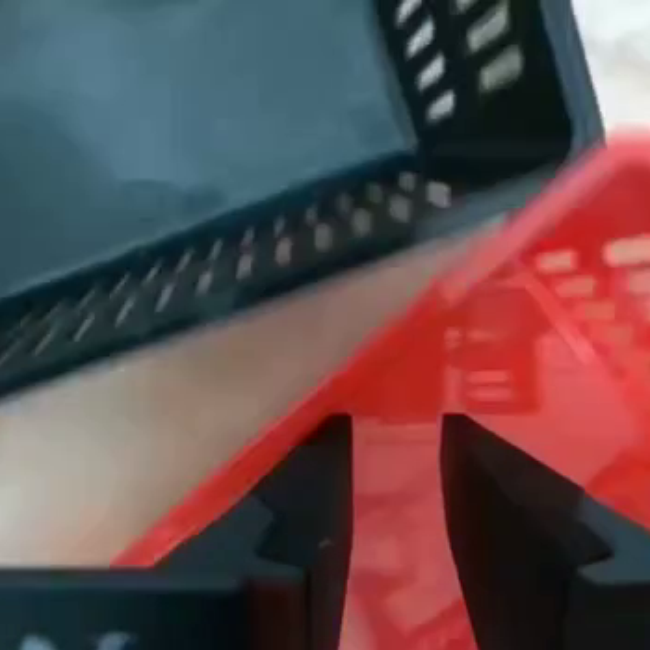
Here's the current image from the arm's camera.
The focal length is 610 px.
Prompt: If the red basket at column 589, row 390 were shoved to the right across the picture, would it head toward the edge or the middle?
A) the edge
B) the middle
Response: A) the edge

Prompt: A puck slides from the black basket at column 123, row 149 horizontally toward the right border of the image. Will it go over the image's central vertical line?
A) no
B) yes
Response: B) yes

